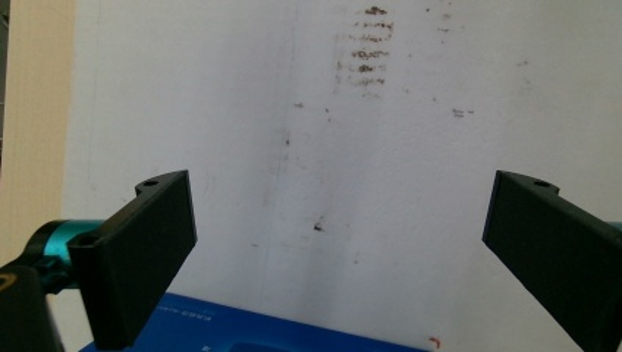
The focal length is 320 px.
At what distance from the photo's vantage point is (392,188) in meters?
0.26

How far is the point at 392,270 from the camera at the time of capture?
26.3 cm

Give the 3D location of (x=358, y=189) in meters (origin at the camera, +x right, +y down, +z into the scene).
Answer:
(0.039, 0.011, 0.262)

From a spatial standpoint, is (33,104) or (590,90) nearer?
(590,90)

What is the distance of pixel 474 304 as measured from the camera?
256 mm

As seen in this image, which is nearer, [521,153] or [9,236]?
[521,153]

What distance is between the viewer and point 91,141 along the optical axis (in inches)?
11.49

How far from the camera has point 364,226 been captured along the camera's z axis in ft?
0.86

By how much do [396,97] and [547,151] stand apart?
121 mm

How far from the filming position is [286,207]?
271 mm

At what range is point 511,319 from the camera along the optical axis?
0.25m

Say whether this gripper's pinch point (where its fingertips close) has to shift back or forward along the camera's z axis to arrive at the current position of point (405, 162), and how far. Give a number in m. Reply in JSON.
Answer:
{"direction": "forward", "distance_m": 0.142}

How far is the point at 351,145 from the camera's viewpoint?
0.853ft

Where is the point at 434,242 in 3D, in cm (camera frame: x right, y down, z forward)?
(10.0, 5.4, 25.6)

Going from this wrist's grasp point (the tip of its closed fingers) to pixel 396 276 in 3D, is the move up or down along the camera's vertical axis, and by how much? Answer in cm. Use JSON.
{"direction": "down", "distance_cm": 7.5}

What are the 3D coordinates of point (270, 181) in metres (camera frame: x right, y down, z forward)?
(-0.034, 0.004, 0.271)

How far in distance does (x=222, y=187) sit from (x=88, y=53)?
0.17m

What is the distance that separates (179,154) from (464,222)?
246 mm

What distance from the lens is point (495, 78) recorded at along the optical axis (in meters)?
0.24

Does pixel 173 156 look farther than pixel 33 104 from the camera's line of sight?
No

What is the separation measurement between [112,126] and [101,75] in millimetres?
47

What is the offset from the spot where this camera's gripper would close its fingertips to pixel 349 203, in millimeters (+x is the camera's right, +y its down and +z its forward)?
(22, 15, 150)

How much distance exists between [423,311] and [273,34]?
0.26 m

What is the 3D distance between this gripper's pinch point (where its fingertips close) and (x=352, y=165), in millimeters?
150

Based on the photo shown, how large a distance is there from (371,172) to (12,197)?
0.36 m
